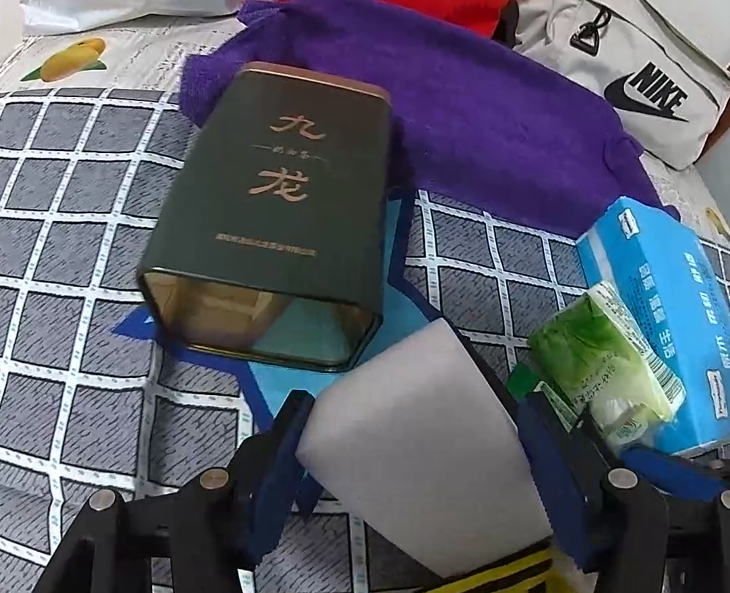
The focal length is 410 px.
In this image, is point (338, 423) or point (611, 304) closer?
point (338, 423)

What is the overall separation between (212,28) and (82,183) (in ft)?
0.673

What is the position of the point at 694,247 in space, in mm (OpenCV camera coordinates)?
(213, -33, 199)

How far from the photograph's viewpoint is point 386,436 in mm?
95

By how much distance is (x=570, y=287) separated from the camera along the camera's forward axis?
0.233 m

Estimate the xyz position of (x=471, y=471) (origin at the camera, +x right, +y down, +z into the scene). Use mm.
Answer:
(27, 47, 98)

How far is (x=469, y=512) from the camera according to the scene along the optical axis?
9.9 centimetres

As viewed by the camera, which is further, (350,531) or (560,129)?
(560,129)

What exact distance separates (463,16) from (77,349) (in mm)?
416

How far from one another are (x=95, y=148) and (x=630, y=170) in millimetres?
408

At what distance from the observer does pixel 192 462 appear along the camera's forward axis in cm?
13.5

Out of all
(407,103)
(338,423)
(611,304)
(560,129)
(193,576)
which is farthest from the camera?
(560,129)

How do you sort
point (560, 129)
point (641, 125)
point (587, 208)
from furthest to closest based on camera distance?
point (641, 125), point (560, 129), point (587, 208)

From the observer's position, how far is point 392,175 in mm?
223

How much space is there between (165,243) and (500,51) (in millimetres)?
363

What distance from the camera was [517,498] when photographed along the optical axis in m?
0.099

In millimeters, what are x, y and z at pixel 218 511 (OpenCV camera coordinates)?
(-30, 42, 69)

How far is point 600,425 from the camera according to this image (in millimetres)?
163

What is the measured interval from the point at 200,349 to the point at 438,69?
308 mm

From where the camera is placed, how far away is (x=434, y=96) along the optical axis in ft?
0.955

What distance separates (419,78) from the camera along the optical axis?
30.0cm

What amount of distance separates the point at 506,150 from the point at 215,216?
23.2cm

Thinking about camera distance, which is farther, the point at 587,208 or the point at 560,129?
the point at 560,129
